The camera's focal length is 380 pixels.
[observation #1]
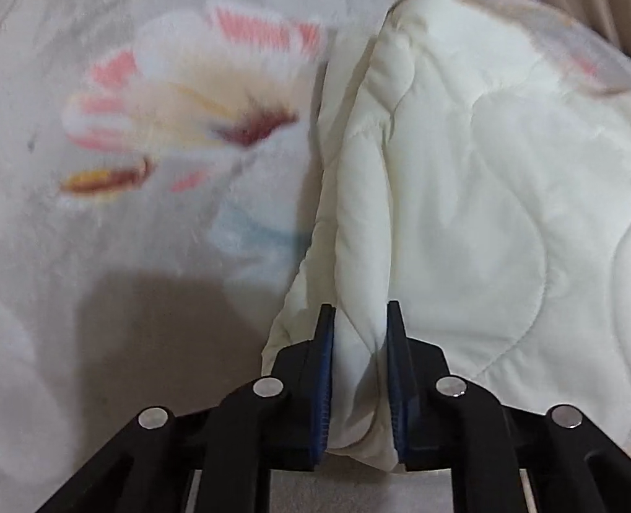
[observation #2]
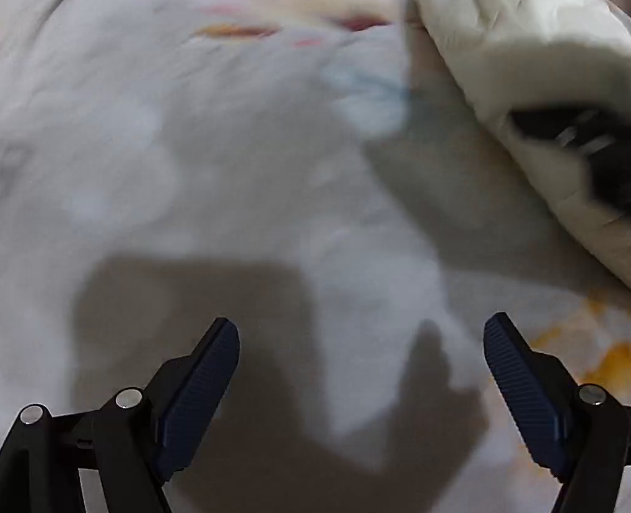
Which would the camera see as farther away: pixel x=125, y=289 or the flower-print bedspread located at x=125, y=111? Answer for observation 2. The flower-print bedspread located at x=125, y=111.
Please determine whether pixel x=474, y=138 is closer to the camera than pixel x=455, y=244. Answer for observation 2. No.
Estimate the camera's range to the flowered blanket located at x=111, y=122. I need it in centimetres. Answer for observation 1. 20.4cm.
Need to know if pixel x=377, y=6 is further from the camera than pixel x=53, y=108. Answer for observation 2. Yes.
